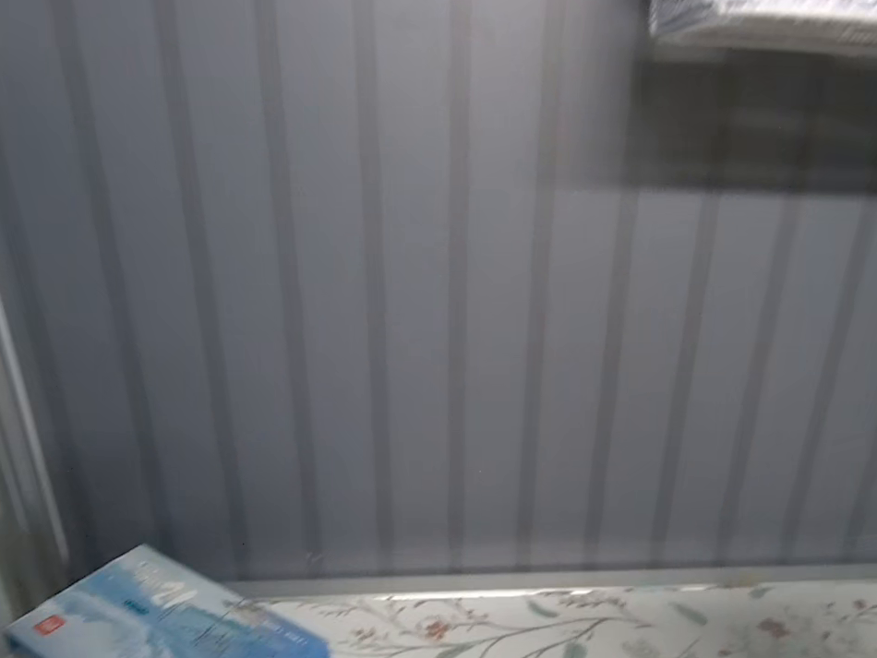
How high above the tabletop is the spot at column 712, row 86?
32.5 centimetres
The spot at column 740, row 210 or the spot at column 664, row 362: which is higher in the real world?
the spot at column 740, row 210
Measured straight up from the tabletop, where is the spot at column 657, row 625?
0.0 centimetres
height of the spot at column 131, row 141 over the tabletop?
29.0 centimetres
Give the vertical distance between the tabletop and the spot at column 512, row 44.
34.4 centimetres
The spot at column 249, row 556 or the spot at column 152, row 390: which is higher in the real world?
the spot at column 152, row 390
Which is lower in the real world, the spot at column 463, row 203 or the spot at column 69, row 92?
the spot at column 463, row 203
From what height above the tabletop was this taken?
31.3 centimetres
